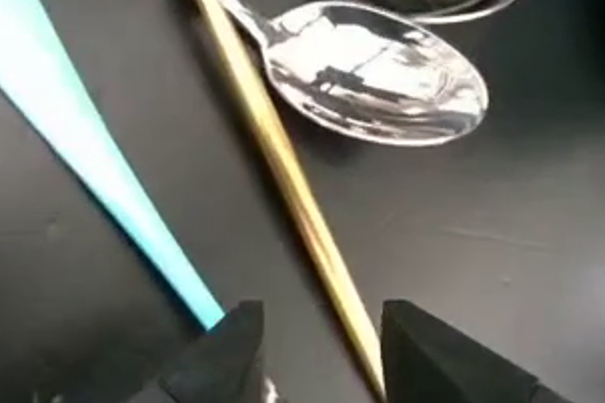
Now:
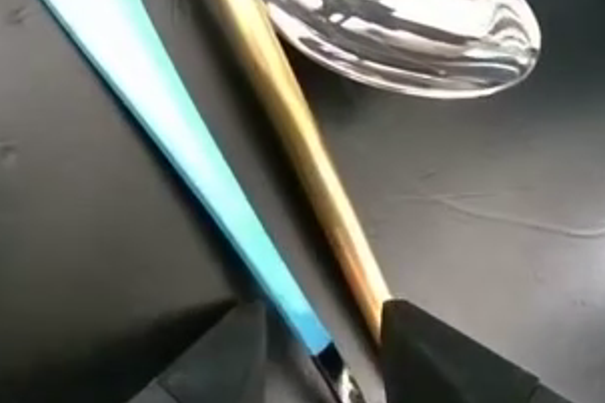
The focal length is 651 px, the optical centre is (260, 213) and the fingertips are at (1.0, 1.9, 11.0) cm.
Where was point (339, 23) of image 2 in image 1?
[327, 91]
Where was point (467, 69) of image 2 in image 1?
[424, 121]
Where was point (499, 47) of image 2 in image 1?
[454, 103]
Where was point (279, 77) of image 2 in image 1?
[272, 131]
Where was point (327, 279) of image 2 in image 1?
[313, 292]
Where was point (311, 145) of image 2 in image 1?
[296, 182]
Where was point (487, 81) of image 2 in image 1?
[444, 130]
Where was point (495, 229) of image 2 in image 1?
[475, 245]
